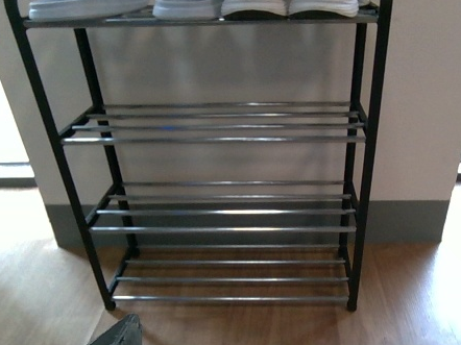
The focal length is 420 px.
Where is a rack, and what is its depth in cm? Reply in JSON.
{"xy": [309, 263], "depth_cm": 93.1}
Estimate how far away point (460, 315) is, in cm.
81.0
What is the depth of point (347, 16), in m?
0.517
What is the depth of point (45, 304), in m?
0.855
